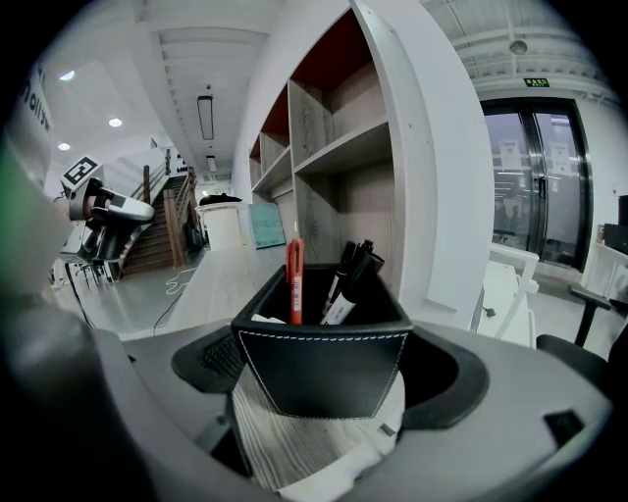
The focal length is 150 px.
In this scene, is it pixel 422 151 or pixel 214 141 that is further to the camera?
pixel 214 141

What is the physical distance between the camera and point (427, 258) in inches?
7.64

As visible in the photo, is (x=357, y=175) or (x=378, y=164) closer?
(x=378, y=164)

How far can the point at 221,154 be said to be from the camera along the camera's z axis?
308.5 cm

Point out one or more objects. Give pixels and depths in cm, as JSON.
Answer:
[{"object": "pen holder", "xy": [324, 363], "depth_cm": 7.5}, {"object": "red pen", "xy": [293, 280], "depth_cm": 13.1}]

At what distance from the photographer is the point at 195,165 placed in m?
3.155

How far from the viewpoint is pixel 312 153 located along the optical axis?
0.328 m

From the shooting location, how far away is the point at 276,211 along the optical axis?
0.814 metres

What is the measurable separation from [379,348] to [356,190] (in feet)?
1.092

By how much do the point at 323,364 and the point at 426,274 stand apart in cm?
21.8

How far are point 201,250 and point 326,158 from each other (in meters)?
4.085

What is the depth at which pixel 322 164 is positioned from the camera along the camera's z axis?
26.9 centimetres

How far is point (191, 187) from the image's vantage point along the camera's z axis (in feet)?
10.482

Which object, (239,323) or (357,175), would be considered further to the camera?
(357,175)

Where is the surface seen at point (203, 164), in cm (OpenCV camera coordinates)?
(-328.1, -245.5, 330.9)

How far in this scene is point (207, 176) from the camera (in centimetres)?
359.0

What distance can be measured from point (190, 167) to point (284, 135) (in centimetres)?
454.9

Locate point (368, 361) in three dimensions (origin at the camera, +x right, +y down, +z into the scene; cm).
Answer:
(3.0, 6.7, 7.3)
